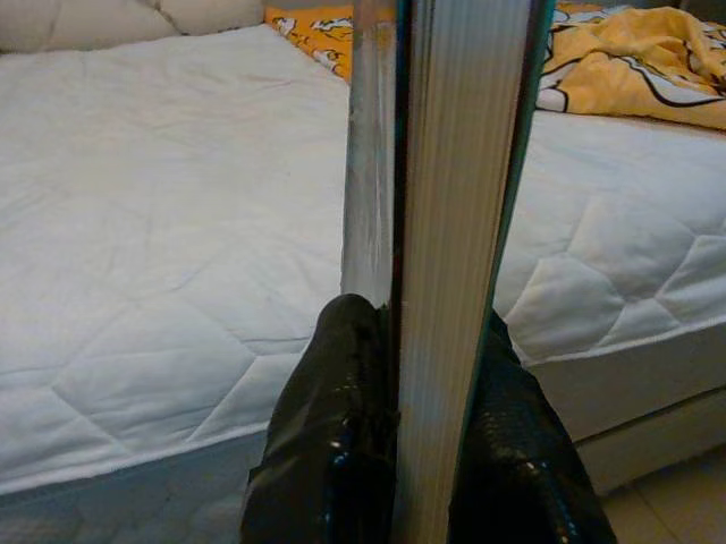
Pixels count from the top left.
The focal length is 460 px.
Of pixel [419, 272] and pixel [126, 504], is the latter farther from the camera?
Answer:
yes
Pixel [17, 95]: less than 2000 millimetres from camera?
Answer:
yes
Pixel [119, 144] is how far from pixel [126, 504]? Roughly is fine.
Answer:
Looks like 492 millimetres.
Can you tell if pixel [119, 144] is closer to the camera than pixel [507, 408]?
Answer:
no
